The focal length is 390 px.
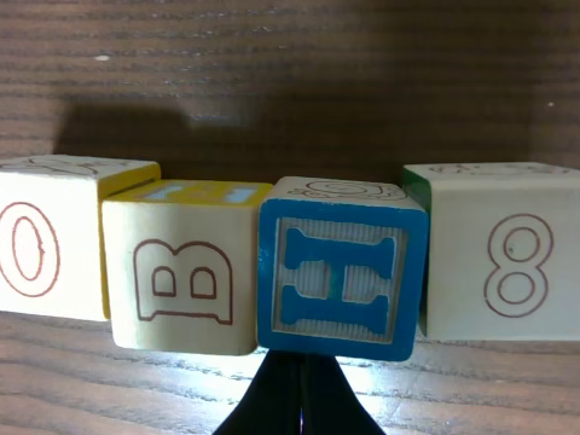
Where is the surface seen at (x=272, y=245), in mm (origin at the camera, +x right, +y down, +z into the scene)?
(-3, 5, 70)

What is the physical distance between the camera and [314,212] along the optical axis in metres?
0.068

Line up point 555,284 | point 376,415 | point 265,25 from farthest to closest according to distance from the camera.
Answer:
point 376,415, point 265,25, point 555,284

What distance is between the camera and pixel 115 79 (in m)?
0.096

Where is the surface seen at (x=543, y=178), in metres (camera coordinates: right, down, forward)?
(0.043, -0.007, 0.065)

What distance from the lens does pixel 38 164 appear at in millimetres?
83

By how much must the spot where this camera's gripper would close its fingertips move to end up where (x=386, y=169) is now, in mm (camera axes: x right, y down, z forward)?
(23, -46, 0)

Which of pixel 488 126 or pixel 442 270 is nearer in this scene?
pixel 442 270

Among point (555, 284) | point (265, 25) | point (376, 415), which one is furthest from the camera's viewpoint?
point (376, 415)

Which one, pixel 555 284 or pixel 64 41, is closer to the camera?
pixel 555 284

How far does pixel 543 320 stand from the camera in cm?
6.8

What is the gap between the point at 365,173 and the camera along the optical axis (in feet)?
0.314

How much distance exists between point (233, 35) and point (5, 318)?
10.4cm

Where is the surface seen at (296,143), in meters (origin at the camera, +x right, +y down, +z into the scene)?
(0.002, -0.018, 0.096)

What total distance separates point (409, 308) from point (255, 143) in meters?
0.053

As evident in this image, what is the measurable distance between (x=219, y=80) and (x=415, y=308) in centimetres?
6.8

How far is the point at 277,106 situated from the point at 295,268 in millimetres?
43

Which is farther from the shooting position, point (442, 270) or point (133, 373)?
point (133, 373)

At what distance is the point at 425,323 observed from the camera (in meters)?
0.071

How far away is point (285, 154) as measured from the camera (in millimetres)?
97

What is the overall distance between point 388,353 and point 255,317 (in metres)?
0.026

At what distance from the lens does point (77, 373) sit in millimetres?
117

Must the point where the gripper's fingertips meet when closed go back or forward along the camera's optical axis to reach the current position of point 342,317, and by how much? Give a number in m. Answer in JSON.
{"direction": "back", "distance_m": 0.023}

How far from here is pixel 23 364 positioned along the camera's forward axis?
0.118m

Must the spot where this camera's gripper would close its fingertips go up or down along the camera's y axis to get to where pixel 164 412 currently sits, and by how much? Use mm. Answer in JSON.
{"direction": "down", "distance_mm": 24}

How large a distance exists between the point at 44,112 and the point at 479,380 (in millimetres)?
135

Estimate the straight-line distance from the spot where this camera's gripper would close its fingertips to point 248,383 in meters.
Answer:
0.025
